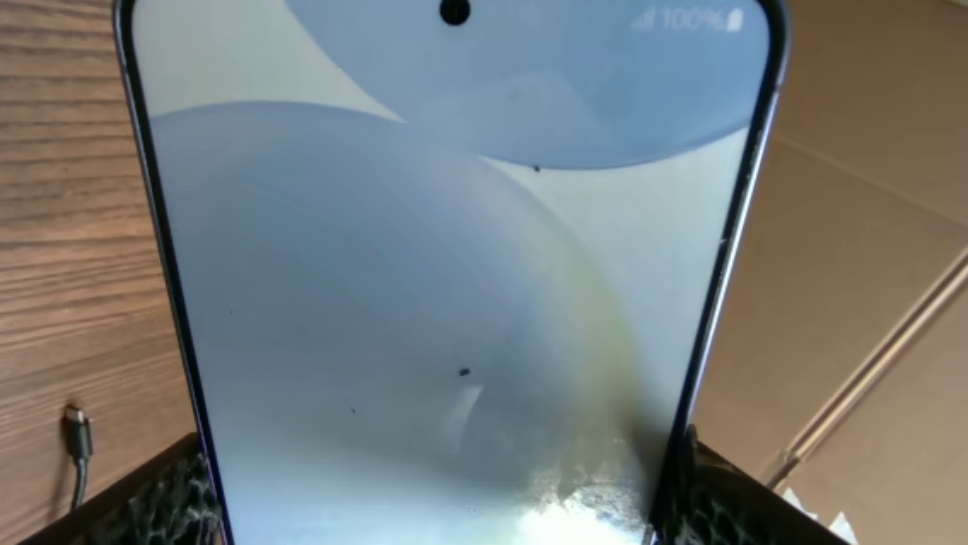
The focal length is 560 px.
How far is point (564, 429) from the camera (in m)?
0.08
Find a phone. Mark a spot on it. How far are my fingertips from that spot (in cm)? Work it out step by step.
Where the fingertips would meet: at (447, 464), depth ≈ 9.5 cm
Phone: at (453, 137), depth ≈ 6.6 cm
Ahead = object depth − fingertip depth = 6.6 − 9.5 = -2.9 cm
Right of the fingertips ≈ 0.1 cm
Down from the fingertips ≈ -4.9 cm
Total distance = √(ahead² + right² + down²) = √((-2.9)² + 0.1² + (-4.9)²) = 5.7 cm
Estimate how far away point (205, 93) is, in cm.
6.4
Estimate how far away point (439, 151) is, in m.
0.07
